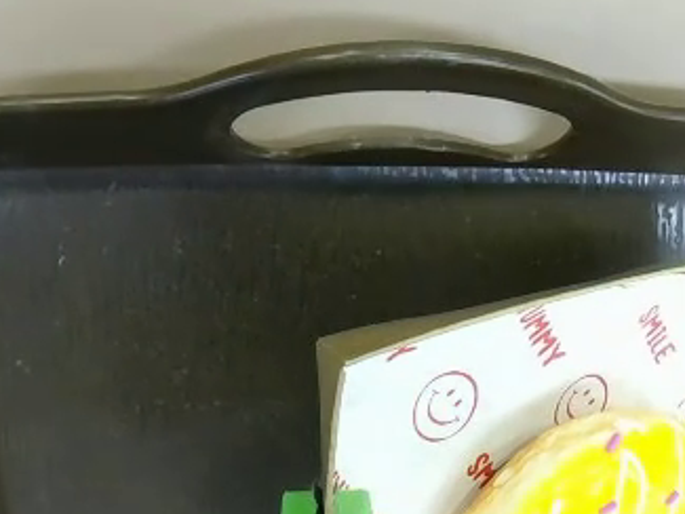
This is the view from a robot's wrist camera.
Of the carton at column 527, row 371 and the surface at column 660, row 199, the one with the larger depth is the surface at column 660, row 199.
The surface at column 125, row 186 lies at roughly 19.9 cm from the camera.
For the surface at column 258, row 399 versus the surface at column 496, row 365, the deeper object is the surface at column 258, row 399.
